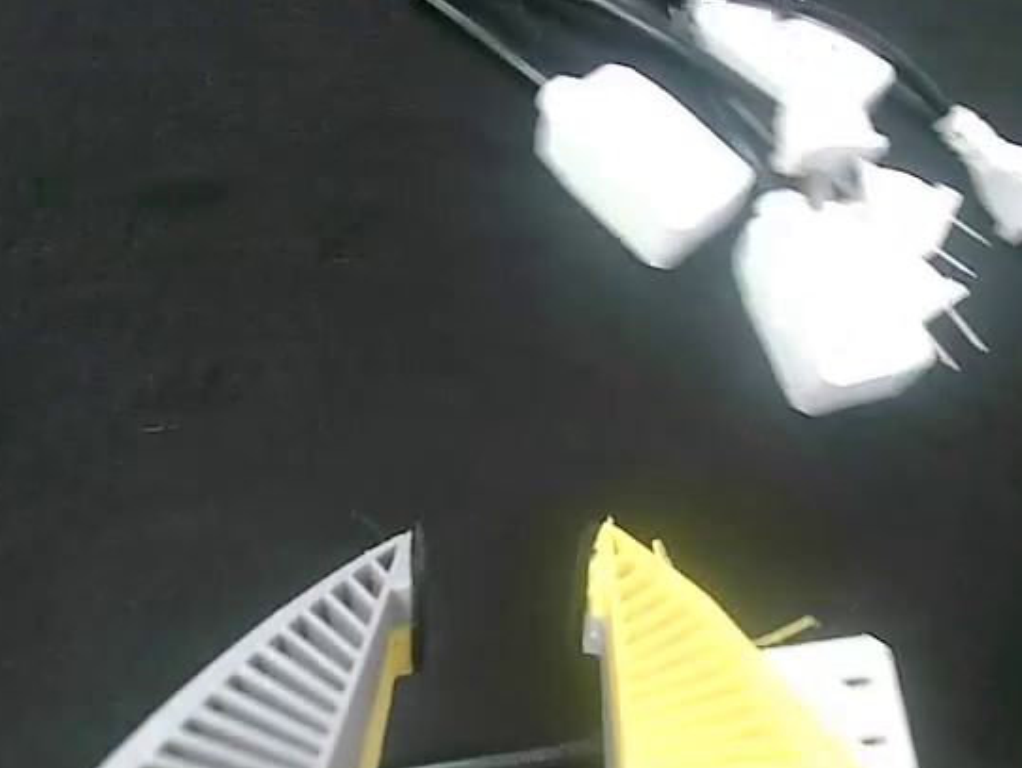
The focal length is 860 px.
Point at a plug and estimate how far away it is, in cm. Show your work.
Location: (632, 155)
Endpoints: (559, 78), (712, 231)
Span in the image = sqrt((712 - 559)^2 + (231 - 78)^2) = 216 px
Physical span ≈ 5.9 cm
Distance = focal length * physical span / span in the image = 860 * 5.9 / 216 = 23.5 cm
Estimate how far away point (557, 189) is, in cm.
23.1
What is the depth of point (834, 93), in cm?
22.2
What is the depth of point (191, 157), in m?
0.221
